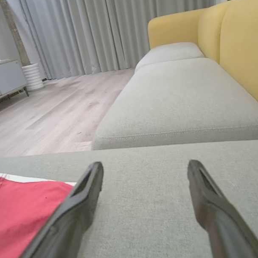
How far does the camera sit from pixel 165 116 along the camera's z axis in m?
0.65

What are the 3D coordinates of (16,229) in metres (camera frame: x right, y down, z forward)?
(-0.135, 0.120, 0.245)

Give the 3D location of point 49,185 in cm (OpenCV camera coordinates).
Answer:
(-11.2, 8.0, 29.6)

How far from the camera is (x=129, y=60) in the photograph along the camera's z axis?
12.334 ft

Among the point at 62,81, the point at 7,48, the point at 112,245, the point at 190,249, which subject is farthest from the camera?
the point at 62,81

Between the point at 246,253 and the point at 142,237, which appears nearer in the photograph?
the point at 246,253

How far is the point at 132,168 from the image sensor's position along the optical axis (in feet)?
1.26

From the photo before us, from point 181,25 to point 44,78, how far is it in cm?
269.3

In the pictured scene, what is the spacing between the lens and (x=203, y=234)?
230 millimetres

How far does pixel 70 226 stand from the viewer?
2.79 inches

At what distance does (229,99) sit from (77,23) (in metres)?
3.60

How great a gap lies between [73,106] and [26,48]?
83.59 inches

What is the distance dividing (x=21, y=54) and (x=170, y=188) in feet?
11.74

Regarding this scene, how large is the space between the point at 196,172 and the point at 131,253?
0.18m

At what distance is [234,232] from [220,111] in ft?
1.98

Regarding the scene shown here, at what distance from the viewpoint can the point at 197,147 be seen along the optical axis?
1.404 feet

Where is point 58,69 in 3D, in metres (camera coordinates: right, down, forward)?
(-1.285, -1.071, 4.041)

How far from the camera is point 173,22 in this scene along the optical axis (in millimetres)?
2674

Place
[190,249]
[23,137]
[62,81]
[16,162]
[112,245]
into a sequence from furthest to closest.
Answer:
[62,81]
[23,137]
[16,162]
[112,245]
[190,249]

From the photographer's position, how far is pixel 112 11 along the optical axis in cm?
349.8

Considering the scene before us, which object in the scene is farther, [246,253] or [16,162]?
[16,162]

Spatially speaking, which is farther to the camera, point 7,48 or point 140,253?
point 7,48

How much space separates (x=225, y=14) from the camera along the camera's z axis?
1.36 m
